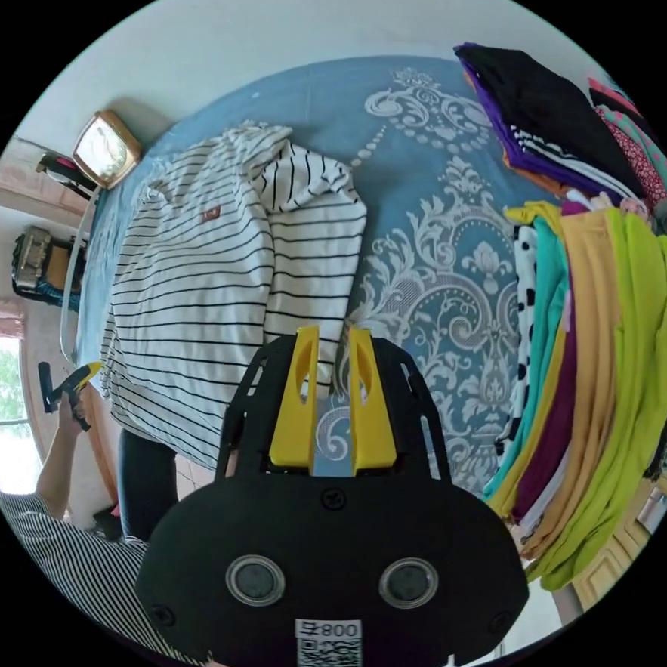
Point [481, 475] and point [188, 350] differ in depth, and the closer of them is point [481, 475].
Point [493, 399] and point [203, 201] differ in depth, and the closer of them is point [493, 399].
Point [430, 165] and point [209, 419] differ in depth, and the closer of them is point [430, 165].
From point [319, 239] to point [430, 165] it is 26.2 cm.
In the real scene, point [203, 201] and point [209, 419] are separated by 52.8 cm, point to point.
